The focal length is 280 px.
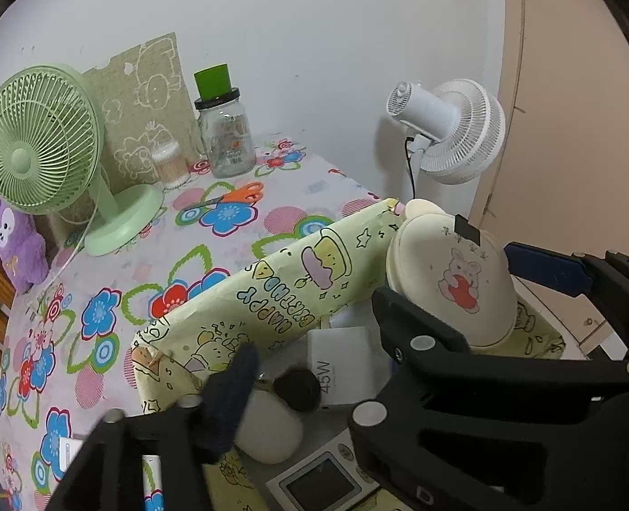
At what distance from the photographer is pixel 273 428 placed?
15.3 cm

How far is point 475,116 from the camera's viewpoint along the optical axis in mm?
479

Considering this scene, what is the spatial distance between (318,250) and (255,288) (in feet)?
0.146

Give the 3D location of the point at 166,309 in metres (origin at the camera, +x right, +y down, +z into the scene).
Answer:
(-0.159, 0.055, 0.263)

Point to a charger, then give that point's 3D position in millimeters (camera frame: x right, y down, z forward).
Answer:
(342, 367), at (18, 73, 170)

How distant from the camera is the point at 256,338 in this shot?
0.178m

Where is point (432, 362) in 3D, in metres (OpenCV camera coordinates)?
(0.029, 0.026, 0.060)

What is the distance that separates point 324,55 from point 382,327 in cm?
62.1

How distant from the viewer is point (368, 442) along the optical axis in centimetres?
4.6

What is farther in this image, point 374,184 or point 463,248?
point 374,184

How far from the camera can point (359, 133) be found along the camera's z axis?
0.680 metres

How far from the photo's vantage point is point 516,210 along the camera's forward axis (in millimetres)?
945

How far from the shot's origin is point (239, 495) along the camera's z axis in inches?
3.95

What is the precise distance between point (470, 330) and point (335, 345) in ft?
0.338

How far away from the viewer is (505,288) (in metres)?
0.113

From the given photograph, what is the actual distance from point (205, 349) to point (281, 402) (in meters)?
0.061

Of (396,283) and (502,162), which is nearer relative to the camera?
(396,283)

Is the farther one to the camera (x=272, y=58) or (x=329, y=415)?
(x=272, y=58)
